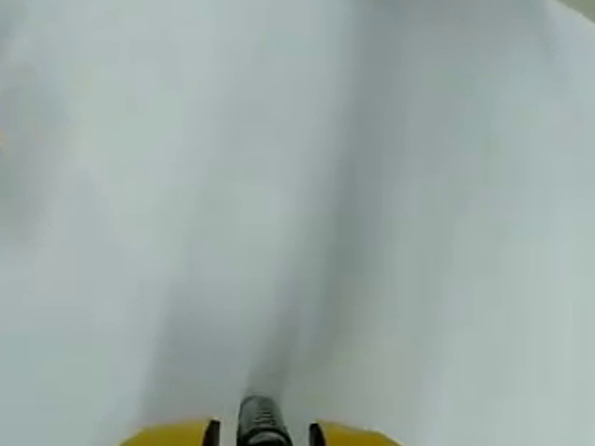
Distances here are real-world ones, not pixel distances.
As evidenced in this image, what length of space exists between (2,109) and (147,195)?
10.8 cm

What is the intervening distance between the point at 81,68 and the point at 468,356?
24.4cm

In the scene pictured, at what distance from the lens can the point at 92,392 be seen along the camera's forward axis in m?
0.137

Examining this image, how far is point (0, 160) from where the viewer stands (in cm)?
16.0

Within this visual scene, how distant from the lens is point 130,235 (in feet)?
0.522

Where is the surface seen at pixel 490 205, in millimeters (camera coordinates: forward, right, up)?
(188, 100, 10)

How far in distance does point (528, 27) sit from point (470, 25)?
0.217ft

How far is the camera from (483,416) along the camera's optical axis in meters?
0.157

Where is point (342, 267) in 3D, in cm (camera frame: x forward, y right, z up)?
(16.8, 1.9, -1.9)

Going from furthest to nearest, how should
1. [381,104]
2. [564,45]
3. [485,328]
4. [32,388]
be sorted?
[564,45], [381,104], [485,328], [32,388]

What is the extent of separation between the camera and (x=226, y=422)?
14.2cm

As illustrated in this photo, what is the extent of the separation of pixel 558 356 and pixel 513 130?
12.9cm

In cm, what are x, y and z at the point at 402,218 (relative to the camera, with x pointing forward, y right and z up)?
(17.8, 4.8, 0.3)

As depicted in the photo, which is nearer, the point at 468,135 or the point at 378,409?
the point at 378,409

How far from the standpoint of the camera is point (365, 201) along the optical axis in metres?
0.178

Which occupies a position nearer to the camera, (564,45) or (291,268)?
(291,268)

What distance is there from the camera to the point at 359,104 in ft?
0.636

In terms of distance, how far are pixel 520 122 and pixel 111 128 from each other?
22.8 centimetres

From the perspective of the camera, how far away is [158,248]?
6.27 inches

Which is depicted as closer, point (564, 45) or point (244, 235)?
point (244, 235)

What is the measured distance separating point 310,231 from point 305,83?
0.078 metres

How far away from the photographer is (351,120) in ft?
0.624

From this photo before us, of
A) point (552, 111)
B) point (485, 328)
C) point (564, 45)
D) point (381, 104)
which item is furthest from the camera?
point (564, 45)
